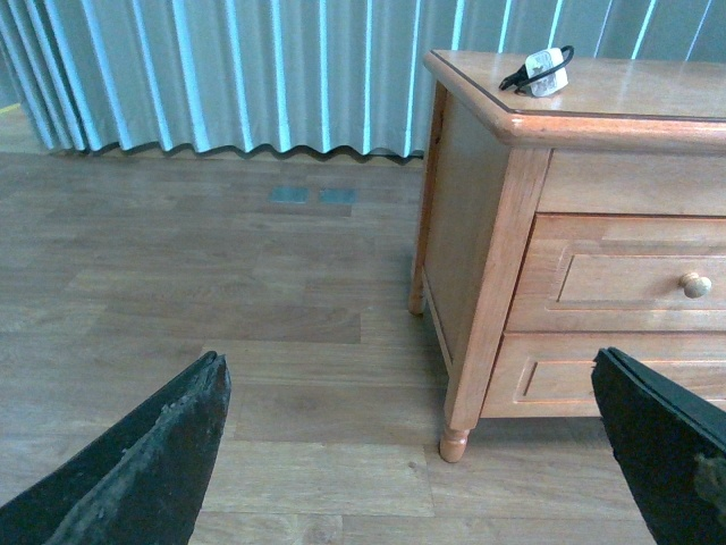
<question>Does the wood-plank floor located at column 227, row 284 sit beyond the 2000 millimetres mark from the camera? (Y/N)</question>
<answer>N</answer>
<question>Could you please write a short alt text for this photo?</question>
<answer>A wooden cabinet with drawers stands on a plank floor in front of a blue-grey curtain, with dark gripper fingers in the foreground.</answer>
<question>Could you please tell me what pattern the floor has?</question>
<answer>Wood-grain planks</answer>
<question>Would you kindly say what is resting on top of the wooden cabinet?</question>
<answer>A small white object with a black cable is resting on top of the cabinet.</answer>
